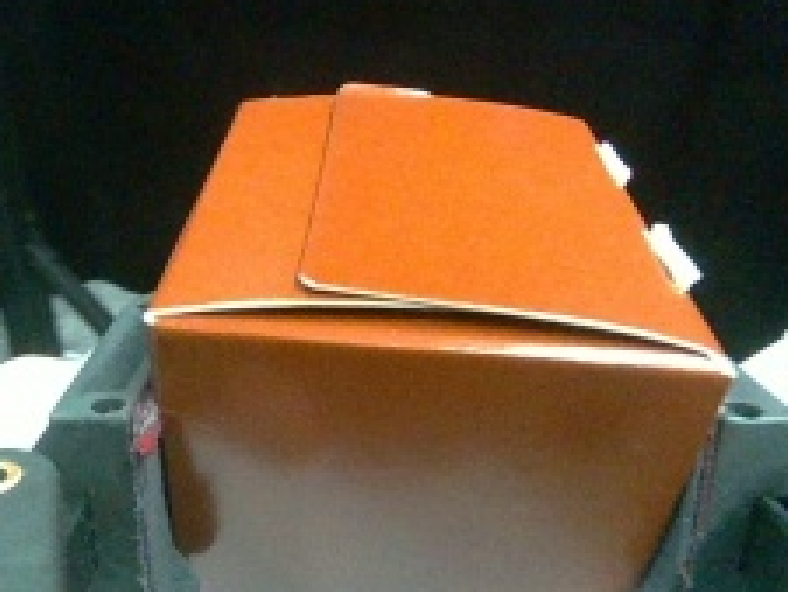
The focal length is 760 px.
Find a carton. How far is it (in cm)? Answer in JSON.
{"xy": [446, 369], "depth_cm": 7.2}
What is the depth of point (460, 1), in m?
1.022
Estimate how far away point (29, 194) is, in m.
1.469
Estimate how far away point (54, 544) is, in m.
0.063
